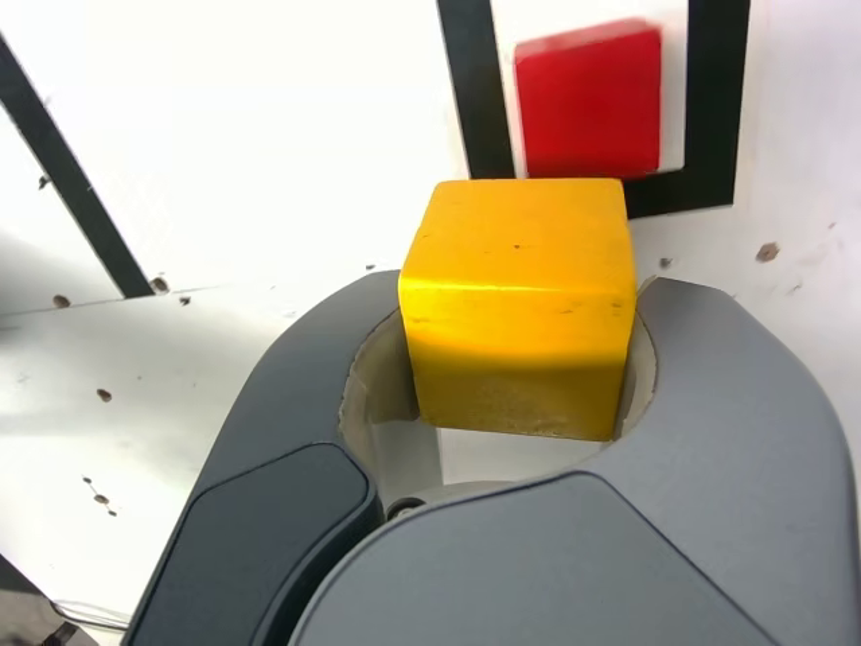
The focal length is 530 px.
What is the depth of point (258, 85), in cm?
20.2
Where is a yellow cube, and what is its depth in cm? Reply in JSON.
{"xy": [519, 307], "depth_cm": 9.0}
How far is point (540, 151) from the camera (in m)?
0.188
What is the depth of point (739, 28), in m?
0.169
